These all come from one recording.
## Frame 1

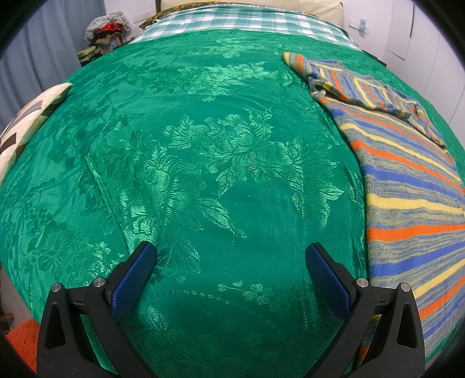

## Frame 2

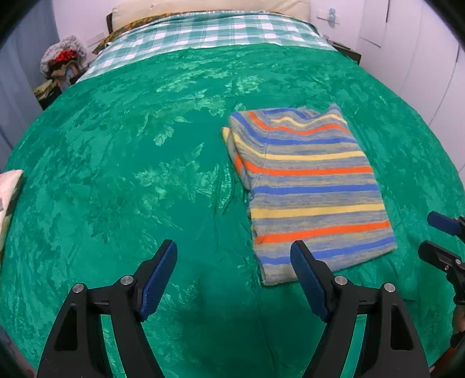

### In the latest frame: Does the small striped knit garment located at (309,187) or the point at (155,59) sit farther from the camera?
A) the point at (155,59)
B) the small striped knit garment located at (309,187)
A)

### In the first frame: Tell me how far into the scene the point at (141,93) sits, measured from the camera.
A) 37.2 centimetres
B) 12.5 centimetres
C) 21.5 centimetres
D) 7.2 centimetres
C)

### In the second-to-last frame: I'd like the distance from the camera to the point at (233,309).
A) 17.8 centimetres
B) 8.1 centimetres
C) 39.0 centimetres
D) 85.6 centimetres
B)

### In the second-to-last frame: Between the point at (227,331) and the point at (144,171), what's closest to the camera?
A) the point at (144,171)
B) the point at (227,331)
B)

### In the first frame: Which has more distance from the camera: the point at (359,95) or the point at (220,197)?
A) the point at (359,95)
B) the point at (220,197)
A)

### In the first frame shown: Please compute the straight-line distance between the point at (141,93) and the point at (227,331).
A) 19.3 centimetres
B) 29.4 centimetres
B)

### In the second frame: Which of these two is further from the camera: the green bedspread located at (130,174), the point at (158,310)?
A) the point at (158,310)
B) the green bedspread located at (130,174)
B)

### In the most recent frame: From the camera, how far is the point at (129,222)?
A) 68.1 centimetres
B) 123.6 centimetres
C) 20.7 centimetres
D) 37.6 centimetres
C)

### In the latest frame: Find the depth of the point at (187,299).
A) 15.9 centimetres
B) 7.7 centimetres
A)

